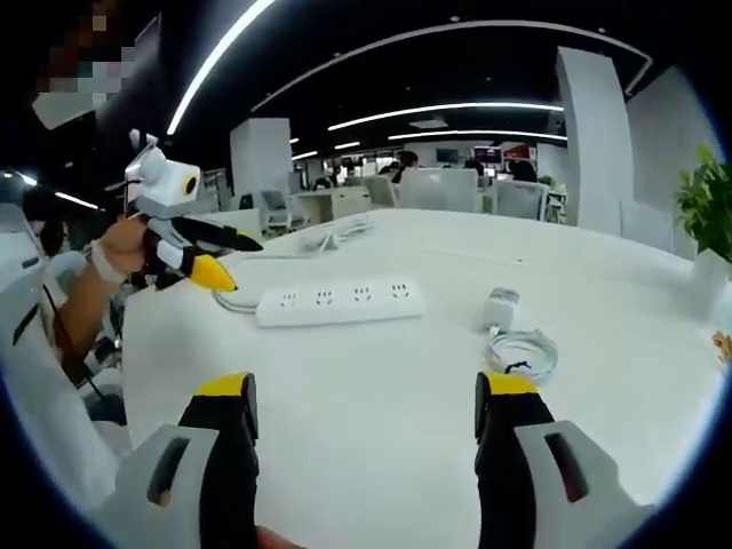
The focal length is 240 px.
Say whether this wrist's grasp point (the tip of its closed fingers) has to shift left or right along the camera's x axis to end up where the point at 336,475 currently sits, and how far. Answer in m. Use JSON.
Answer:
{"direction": "left", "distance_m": 0.029}

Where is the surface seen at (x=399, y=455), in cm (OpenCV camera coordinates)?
(2.2, 11.9, 12.4)

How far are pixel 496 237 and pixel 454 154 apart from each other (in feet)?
15.551

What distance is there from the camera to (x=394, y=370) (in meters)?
0.204

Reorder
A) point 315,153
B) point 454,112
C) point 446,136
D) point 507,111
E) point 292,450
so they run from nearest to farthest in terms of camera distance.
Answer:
point 292,450 < point 507,111 < point 454,112 < point 446,136 < point 315,153

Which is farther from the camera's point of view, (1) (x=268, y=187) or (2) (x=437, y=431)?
(1) (x=268, y=187)

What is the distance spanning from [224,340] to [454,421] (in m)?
0.265

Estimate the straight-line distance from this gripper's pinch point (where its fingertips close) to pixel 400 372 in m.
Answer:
0.082

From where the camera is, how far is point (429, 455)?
0.120m

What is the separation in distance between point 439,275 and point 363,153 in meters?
5.240

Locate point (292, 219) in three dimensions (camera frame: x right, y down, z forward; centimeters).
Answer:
(-102.0, -75.7, 321.7)

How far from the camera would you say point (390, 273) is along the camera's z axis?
1.344 ft

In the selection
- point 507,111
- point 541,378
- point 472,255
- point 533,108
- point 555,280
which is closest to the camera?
point 541,378

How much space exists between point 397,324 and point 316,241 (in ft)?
1.199

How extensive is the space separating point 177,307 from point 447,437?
45.6cm

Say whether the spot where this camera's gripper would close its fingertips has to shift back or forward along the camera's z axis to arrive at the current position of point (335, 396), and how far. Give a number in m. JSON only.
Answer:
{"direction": "forward", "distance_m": 0.051}

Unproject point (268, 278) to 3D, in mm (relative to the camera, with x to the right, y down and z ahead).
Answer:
(-185, 10, 436)

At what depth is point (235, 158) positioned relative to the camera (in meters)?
4.053

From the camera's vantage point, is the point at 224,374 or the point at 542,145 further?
the point at 542,145

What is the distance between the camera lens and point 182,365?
20.6cm

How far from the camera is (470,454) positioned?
114mm

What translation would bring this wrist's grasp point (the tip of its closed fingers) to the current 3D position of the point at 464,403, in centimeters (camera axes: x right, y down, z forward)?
(6.6, 4.5, 2.9)

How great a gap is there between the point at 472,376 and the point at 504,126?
5.597 meters

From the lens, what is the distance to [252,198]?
3682 mm

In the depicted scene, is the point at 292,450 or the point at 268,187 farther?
the point at 268,187

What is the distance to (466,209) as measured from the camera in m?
1.128

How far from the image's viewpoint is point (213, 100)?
276.7 cm
